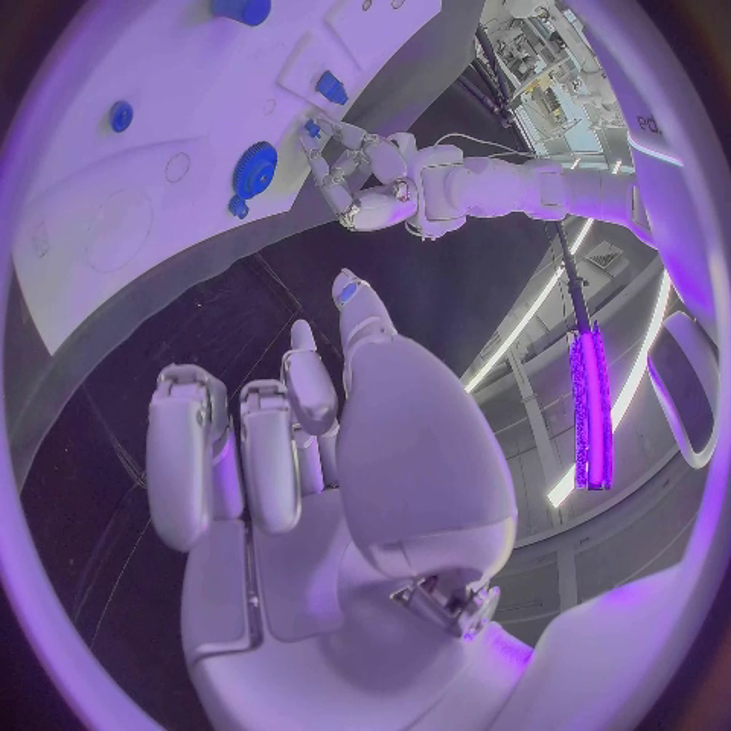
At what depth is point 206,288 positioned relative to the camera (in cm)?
63.2

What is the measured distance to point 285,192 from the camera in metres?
0.285

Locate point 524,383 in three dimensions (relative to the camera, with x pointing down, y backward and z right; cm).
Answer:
(17.1, -190.9, 192.3)

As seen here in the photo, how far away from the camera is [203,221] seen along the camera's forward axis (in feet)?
0.562

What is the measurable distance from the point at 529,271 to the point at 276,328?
1.434 meters

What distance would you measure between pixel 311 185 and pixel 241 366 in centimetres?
58.5

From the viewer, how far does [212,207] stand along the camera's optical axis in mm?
170

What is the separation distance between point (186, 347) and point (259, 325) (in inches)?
12.77

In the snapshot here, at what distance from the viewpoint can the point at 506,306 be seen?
1.057 metres

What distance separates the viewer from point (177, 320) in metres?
0.527

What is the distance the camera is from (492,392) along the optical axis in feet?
8.211

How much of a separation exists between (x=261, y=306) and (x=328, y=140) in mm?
710

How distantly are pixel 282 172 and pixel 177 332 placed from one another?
0.589m

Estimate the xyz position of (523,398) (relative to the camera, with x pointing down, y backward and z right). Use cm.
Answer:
(30.1, -183.8, 183.5)

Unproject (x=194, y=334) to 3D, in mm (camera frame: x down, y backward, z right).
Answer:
(-84, -576, -571)

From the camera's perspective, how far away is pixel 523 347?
240.3 centimetres

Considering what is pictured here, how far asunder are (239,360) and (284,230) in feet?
1.579

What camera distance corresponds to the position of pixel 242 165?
0.516 ft
